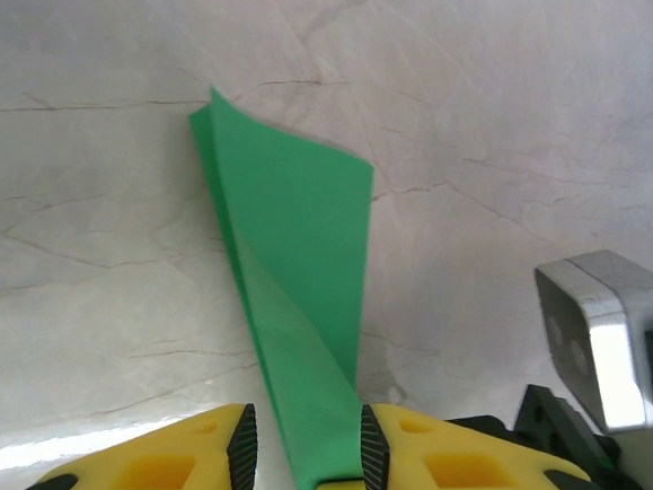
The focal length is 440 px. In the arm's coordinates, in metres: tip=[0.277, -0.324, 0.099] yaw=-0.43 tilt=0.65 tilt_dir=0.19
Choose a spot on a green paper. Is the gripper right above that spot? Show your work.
Green paper: at (294, 245)
Where the gripper would land: (189, 338)
Gap right in the picture: about 0.044 m
Gap up in the picture: about 0.032 m
Picture right, in the arm's axes = (cos(yaw), sin(yaw)) = (cos(-0.43), sin(-0.43)) = (0.909, -0.417)
Picture up, in the arm's axes = (-sin(yaw), cos(yaw)) = (0.417, 0.909)
Move = gap right * picture right + gap up * picture up = 0.044 * (0.909, -0.417) + 0.032 * (0.417, 0.909) = (0.053, 0.011) m
Target = tip + move = (0.277, -0.324) + (0.053, 0.011) = (0.330, -0.313) m
Length of the move = sqrt(0.053^2 + 0.011^2) = 0.054 m
Lined up (within 0.02 m)? 0.054 >= 0.02, so no
